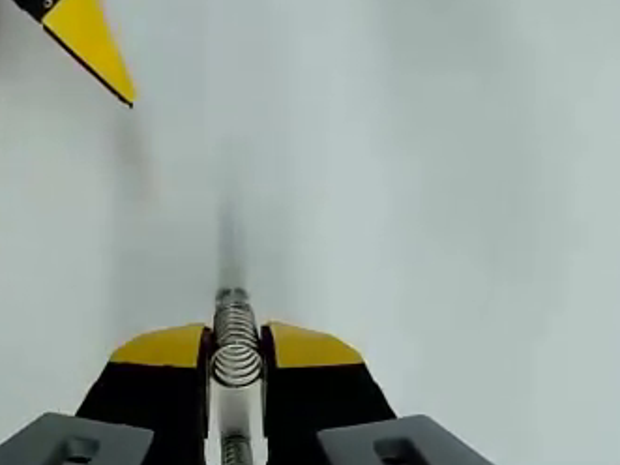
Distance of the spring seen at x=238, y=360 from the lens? 11.4 cm
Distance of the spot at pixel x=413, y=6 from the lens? 23.6 cm
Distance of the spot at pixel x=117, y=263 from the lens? 18.5 cm
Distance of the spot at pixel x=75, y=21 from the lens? 10.1 cm
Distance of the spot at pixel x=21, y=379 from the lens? 16.9 cm
